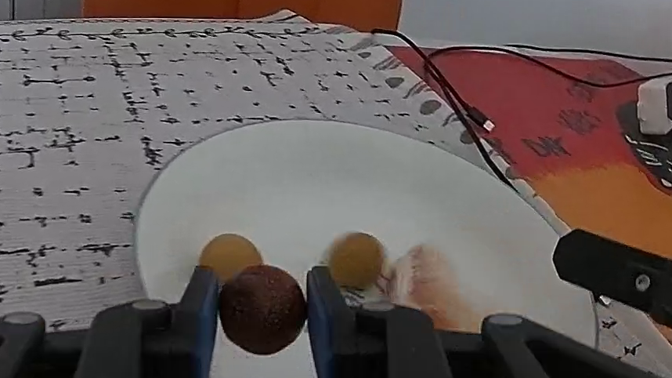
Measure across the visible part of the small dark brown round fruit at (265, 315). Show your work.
Physical size ≈ 2.1 cm
Edges: (238, 273), (286, 346)
Apparent size = √((286 − 238)² + (346 − 273)²) = 87 px
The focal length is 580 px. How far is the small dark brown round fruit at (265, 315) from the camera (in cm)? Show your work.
Depth = focal length × physical size ÷ apparent size = 580 × 2.1 ÷ 87 = 14.0 cm
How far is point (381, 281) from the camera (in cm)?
25.7
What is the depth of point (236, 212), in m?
0.273
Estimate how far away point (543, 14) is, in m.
0.912
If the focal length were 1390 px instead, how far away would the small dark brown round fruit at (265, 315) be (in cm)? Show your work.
Depth = focal length × physical size ÷ apparent size = 1390 × 2.1 ÷ 87 = 33.6 cm
